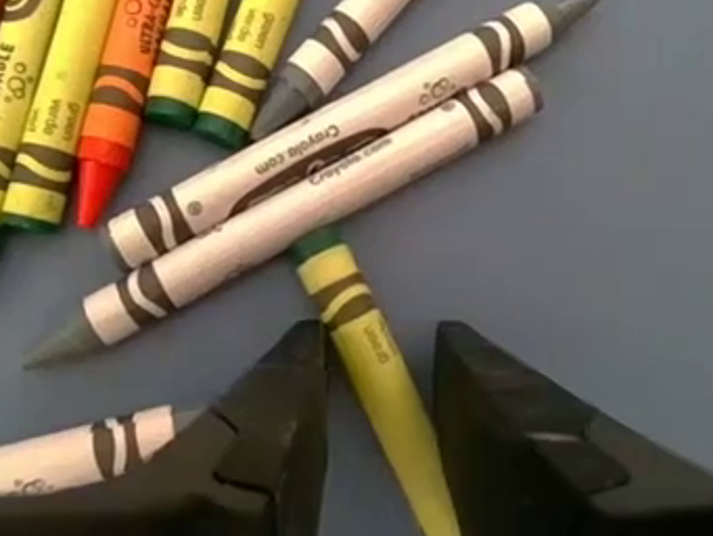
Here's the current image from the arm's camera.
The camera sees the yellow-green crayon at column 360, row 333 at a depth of 0.106m.
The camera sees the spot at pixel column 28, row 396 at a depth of 0.105m.
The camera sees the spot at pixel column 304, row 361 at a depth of 0.088m.
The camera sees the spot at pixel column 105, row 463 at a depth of 0.101m.
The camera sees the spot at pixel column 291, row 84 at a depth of 0.108m.
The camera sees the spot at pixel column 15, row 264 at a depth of 0.106m.
